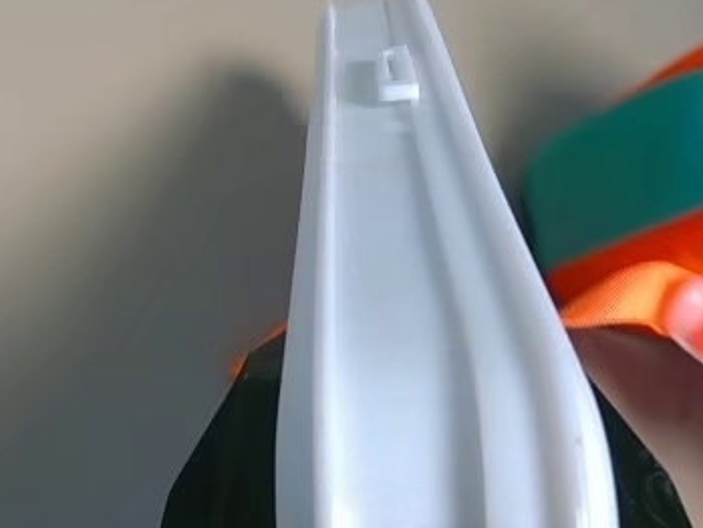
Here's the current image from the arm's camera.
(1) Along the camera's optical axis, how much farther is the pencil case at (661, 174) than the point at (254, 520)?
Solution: about 220 millimetres
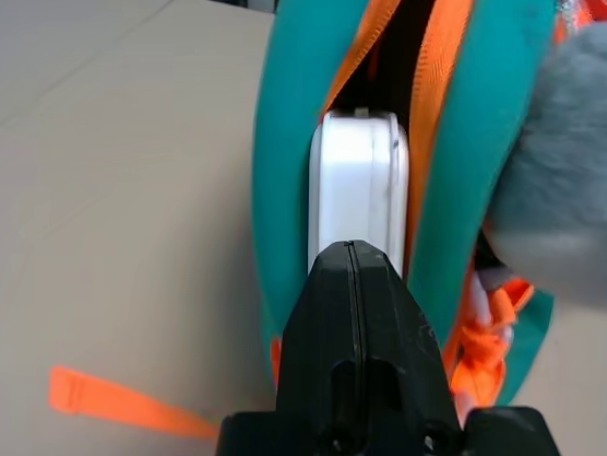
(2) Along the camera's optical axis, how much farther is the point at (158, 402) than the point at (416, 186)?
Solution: about 133 millimetres
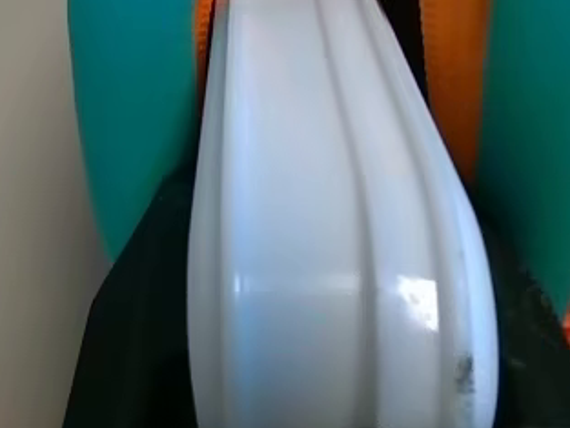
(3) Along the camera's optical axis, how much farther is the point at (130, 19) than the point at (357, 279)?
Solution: about 26 millimetres
